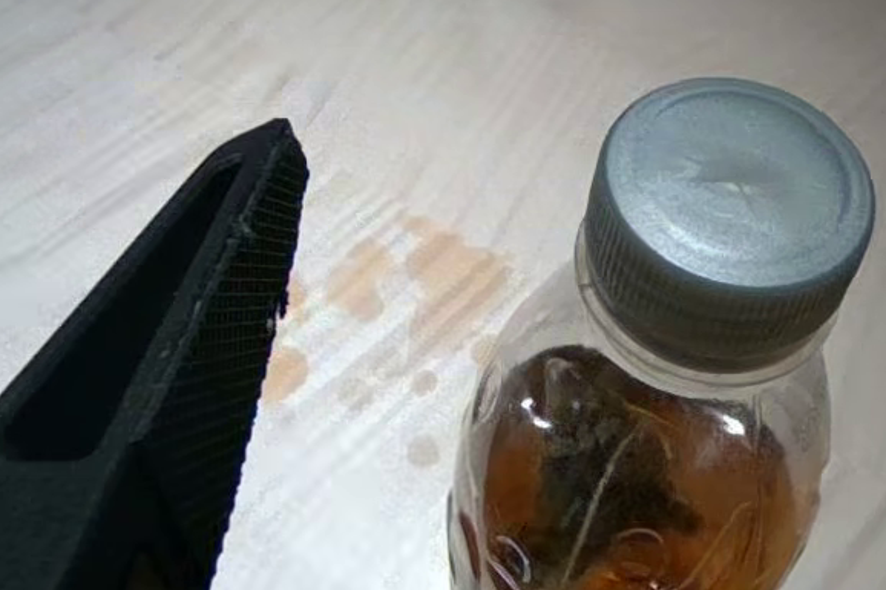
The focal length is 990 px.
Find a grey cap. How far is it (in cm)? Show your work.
Location: (730, 219)
Opposite edges: (693, 363), (762, 85)
Span in the image = √((762 − 693)² + (363 − 85)²) = 286 px
Actual span ≈ 3.3 cm
Depth = focal length × actual span ÷ span in the image = 990 × 3.3 ÷ 286 = 11.4 cm
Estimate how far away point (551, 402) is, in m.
0.149
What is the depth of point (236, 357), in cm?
9.5
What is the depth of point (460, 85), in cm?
43.3
